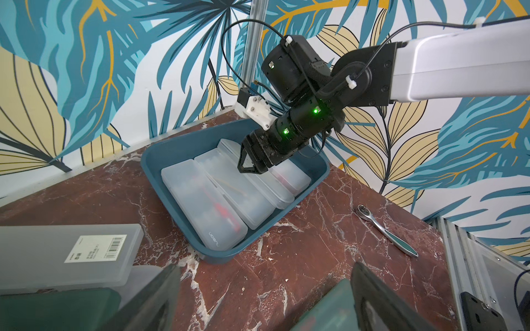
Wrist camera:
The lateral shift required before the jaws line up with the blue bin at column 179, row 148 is 17.7 centimetres left.
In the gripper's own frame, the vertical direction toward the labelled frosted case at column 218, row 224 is down.
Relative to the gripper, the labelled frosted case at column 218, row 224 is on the left.
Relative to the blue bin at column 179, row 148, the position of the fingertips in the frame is lower.
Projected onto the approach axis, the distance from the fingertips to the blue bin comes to 29.7 centimetres.
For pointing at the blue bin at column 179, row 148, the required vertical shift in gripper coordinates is down.
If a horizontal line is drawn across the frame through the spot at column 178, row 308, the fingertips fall above it.
